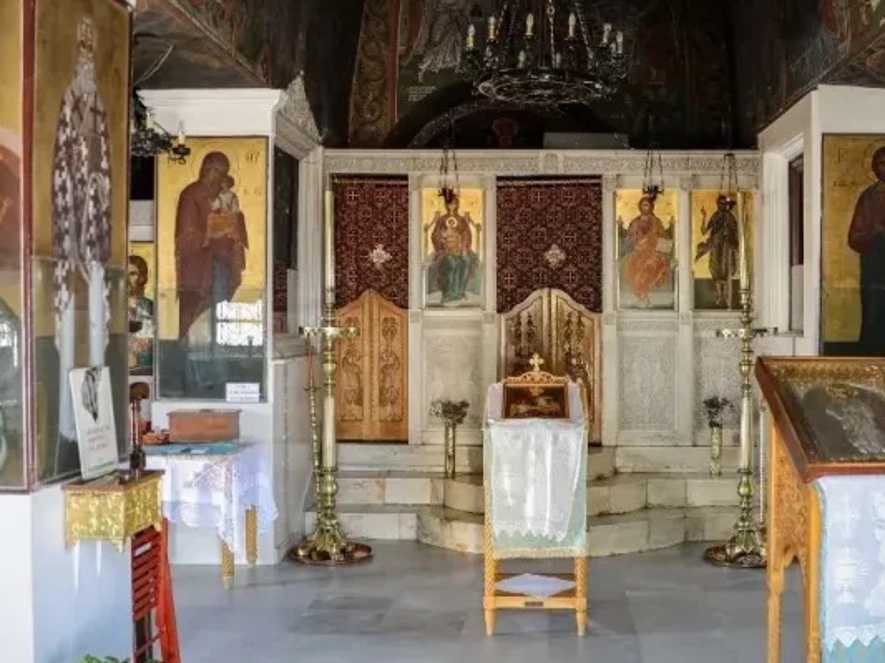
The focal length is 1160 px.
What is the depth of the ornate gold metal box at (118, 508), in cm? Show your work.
Endpoints: (63, 507), (162, 507)
Real size ~ 35.5 cm
Size in pixels = 162 - 63 = 99 px
Distance = focal length * real size / size in pixels = 1160 * 35.5 / 99 = 416.0 cm
